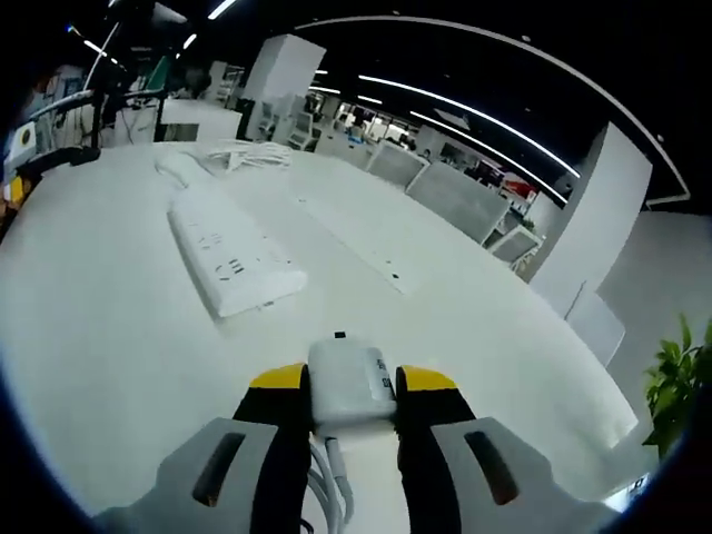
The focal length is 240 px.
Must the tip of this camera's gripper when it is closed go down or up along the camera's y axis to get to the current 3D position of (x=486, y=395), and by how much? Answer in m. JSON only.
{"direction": "down", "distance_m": 0.094}

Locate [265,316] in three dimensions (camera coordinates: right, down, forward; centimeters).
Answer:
(-7.8, 4.4, 19.4)

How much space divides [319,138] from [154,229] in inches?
120.68

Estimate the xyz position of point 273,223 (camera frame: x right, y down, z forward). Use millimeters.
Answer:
(-119, -64, 325)

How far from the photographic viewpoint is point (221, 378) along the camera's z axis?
0.131 meters

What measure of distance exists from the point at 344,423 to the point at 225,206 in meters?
0.270

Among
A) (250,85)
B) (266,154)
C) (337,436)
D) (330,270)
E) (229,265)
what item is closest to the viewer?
(337,436)

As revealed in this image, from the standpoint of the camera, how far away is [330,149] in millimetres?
2682

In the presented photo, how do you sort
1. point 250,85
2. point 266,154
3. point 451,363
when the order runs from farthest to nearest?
point 250,85, point 266,154, point 451,363

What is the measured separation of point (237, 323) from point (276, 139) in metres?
3.943

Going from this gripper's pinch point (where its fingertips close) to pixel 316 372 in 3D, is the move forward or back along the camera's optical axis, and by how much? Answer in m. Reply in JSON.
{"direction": "back", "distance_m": 0.029}

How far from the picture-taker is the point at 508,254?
1.368m

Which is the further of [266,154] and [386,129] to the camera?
[386,129]

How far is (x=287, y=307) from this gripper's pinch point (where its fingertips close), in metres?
0.114

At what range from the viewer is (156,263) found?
0.174 meters

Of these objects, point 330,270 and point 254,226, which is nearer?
point 254,226

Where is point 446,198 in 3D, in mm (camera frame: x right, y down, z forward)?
(412, -306, 967)

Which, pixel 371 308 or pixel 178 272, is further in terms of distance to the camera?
pixel 371 308

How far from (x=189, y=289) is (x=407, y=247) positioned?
38.2 centimetres

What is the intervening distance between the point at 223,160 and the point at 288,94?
14.484 feet

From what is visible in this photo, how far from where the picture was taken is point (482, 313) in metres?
0.368

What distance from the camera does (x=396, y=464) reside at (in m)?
0.125

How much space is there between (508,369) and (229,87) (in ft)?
21.492

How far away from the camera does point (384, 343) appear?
22.6cm

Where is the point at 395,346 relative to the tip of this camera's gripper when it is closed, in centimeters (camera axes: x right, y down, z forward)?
(3.0, 2.6, 10.1)

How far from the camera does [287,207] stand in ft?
1.272

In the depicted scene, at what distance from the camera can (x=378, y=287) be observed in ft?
0.998
